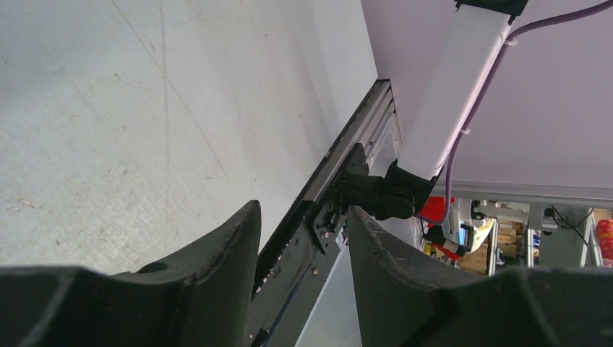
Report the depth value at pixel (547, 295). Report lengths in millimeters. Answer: about 32 mm
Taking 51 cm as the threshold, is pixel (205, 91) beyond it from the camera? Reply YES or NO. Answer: NO
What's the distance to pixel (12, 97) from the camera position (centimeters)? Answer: about 17.6 cm
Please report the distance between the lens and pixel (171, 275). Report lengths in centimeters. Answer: about 6.7 cm
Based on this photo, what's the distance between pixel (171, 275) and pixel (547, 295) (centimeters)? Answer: about 6.5 cm
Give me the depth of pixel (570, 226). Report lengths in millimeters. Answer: about 808 mm
